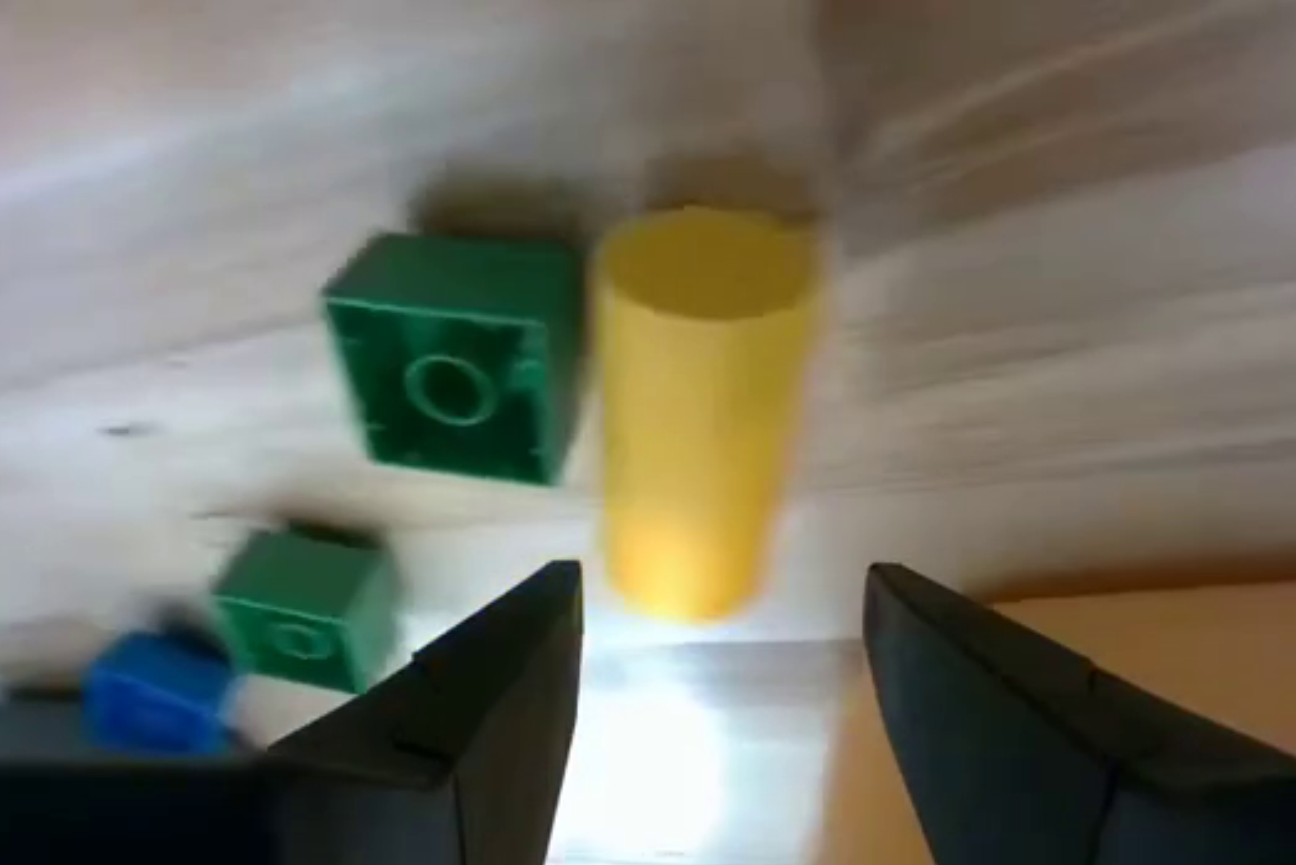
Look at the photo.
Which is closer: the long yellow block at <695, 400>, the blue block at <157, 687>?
The long yellow block

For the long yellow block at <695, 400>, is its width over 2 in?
No

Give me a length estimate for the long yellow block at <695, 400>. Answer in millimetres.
67 mm

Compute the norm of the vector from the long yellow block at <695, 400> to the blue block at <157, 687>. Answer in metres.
0.188 m

